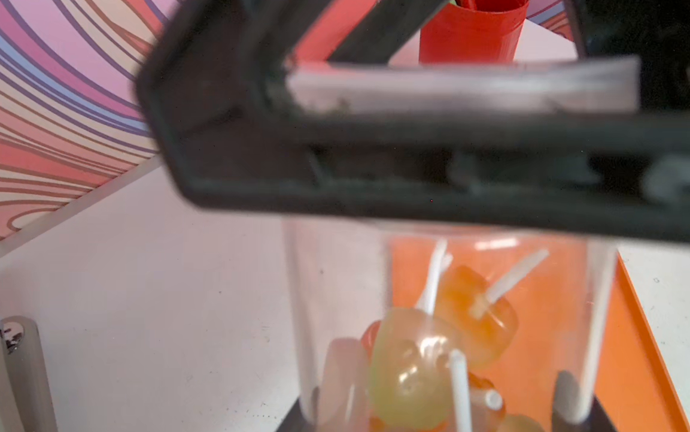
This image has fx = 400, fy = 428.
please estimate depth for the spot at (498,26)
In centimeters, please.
Estimated at 34.7 cm.

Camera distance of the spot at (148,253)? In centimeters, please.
41.3 cm from the camera.

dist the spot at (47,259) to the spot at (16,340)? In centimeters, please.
Around 7.8 cm.

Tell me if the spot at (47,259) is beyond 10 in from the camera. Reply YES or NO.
YES

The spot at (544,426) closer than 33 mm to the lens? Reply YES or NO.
NO

